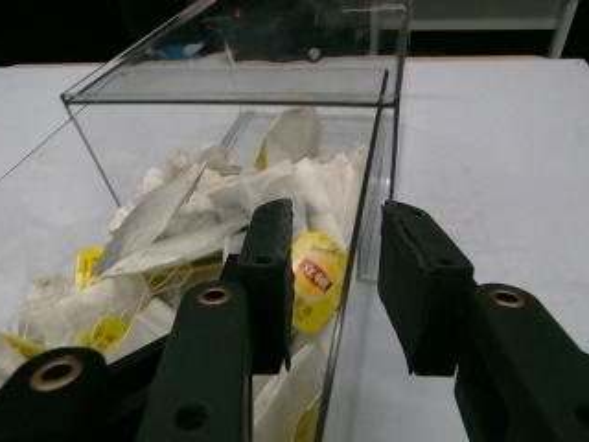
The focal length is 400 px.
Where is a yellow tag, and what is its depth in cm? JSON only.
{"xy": [317, 253], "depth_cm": 15.1}
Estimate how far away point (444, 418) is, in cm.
17.1
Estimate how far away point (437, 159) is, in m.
0.307
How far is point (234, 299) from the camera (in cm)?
6.9
